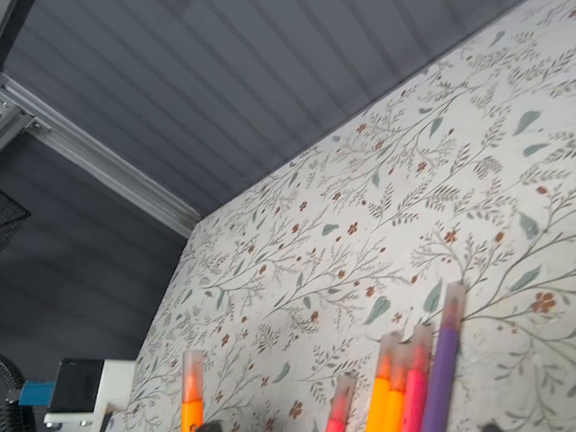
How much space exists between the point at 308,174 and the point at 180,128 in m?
0.31

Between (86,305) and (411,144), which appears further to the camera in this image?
(86,305)

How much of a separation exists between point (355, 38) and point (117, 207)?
1.983 ft

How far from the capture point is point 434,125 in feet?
1.46

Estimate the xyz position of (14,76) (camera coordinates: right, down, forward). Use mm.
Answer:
(-493, -239, 796)

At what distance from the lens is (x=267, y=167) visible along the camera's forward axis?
0.81m

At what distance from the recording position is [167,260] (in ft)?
2.97

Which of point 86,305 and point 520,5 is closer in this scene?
point 520,5

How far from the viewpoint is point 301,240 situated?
52.9 centimetres

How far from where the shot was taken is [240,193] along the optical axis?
0.89 m

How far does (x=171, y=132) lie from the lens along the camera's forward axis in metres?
0.81

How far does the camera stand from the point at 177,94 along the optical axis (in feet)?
2.42

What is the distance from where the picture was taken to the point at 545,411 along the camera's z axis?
0.20m

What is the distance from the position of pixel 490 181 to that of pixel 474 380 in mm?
176

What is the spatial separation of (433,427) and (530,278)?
0.405 feet

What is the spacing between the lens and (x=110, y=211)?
0.87m

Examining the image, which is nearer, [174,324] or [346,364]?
[346,364]

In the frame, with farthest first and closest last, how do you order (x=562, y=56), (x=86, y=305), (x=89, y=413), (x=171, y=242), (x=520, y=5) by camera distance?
(x=171, y=242), (x=86, y=305), (x=520, y=5), (x=562, y=56), (x=89, y=413)

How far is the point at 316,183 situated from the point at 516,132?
12.16 inches

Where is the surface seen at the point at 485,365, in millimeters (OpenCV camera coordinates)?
(140, 100, 244)

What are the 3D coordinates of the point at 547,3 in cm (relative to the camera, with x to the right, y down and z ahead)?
(30.7, -23.6, 40.8)

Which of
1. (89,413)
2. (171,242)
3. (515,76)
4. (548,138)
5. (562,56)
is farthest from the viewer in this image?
(171,242)

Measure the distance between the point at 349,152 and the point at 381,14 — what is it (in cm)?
19.2
